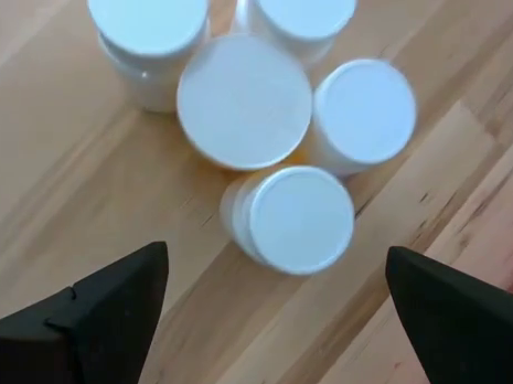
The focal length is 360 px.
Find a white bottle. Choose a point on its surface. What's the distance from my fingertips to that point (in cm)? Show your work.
Where the fingertips would meet: at (283, 264), depth ≈ 11.0 cm
White bottle: at (286, 213), depth ≈ 11.5 cm
Ahead = object depth - fingertip depth = 11.5 - 11.0 = 0.5 cm
Right of the fingertips ≈ 0.1 cm
Down from the fingertips ≈ -1.5 cm
Distance = √(ahead² + right² + down²) = √(0.5² + 0.1² + (-1.5)²) = 1.6 cm
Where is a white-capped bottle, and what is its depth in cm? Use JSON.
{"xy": [300, 23], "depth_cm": 11.4}
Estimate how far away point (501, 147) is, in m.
0.21
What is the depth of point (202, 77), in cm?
11.3
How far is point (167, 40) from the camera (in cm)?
10.7
